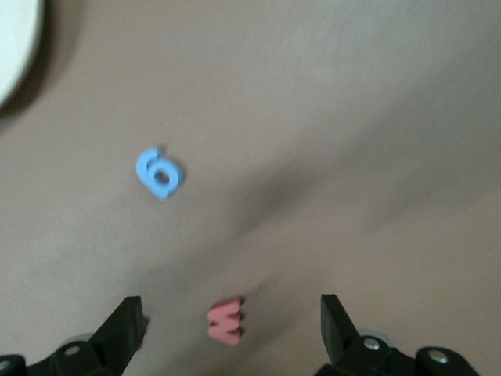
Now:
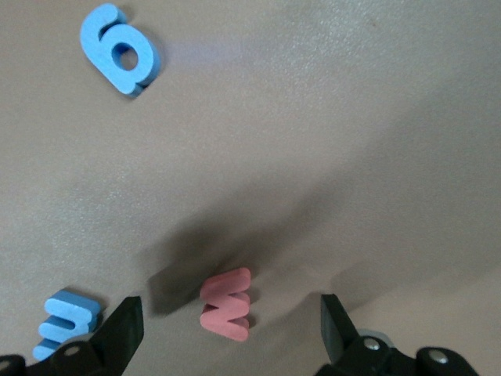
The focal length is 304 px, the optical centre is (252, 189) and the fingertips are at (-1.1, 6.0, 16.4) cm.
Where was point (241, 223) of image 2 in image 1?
[233, 264]
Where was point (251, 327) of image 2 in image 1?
[241, 336]
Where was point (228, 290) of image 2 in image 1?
[226, 313]
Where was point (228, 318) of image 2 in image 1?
[226, 330]
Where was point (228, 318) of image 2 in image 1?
[225, 331]
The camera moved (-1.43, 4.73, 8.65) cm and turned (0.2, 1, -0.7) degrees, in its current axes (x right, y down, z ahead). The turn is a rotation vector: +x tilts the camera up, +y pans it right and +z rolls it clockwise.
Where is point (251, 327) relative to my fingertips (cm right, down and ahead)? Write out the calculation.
Match in image 1: (241, 336)
Lens distortion: small
Corrected for the turn = (241, 336) rotated by (-0.2, -1, 0.7) degrees = (234, 337)
Shift in x = 234 − 251 = -17 px
Pixels from centre = 234 − 252 = -18 px
Depth = (focal length × move right − pixels from centre × move ahead) / shift = (304 × (-1.43) − (-18) × 8.65) / (-17) = (-434.72 − (-155.7)) / (-17) = -279.02 / (-17) = 16.4 cm
Right of the camera = (x − centre x) × depth / focal length = (251 − 252) × 16.4 / 304 = -0.1 cm
Down from the camera = (y − centre y) × depth / focal length = (327 − 189) × 16.4 / 304 = 7.4 cm
Offset = (right, down, depth) − fingertips = (-0.1, 7.4, 16.4) − (-1.1, 6.0, 16.4) = (1.0, 1.4, 0.0) cm
Between the fingers? maybe
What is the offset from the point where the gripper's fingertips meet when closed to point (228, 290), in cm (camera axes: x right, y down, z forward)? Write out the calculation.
Match in image 1: (226, 313)
Lens distortion: small
Corrected for the turn = (226, 313) rotated by (-0.2, -1, 0.7) degrees = (219, 314)
Shift in y = 314 − 290 = 24 px
Pixels from centre = 314 − 189 = 125 px
Depth = (focal length × move down − pixels from centre × move ahead) / shift = (304 × 4.73 − 125 × 8.65) / 24 = (1437.92 − 1081.25) / 24 = 356.67 / 24 = 14.9 cm
Right of the camera = (x − centre x) × depth / focal length = (228 − 252) × 14.9 / 304 = -1.2 cm
Down from the camera = (y − centre y) × depth / focal length = (290 − 189) × 14.9 / 304 = 5.0 cm
Offset = (right, down, depth) − fingertips = (-1.2, 5.0, 14.9) − (-1.1, 6.0, 16.4) = (-0.1, -1.0, -1.5) cm
Between the fingers? maybe
